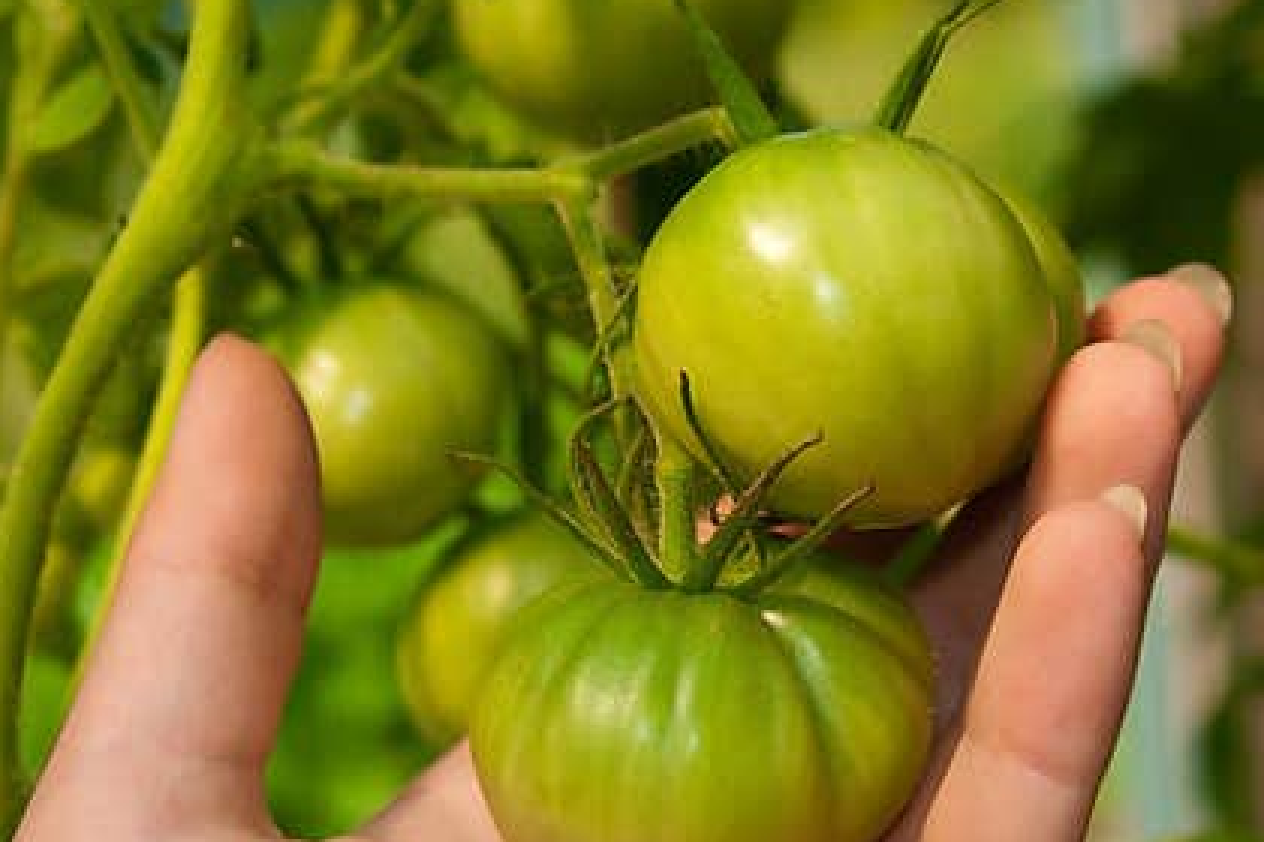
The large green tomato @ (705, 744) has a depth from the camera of 0.39 m.
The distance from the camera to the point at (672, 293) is 0.38 m.
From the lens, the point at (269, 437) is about 0.41 m away.
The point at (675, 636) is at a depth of 0.39 m.
